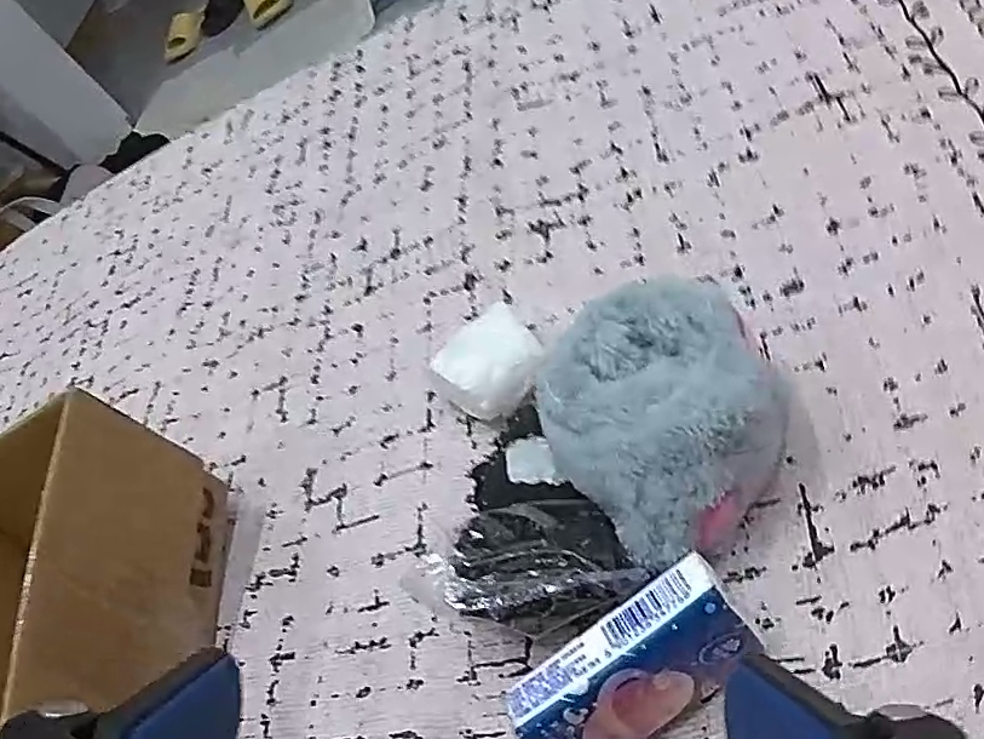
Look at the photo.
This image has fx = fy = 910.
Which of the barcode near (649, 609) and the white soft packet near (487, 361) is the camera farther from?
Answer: Of the two, the barcode near (649, 609) and the white soft packet near (487, 361), the farther is the white soft packet.
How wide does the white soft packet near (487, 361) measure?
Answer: To grasp the white soft packet near (487, 361), the gripper must open about 4.3 centimetres.
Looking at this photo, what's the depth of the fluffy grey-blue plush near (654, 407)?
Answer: Measured from the camera, the fluffy grey-blue plush near (654, 407) is 26.7 centimetres away.
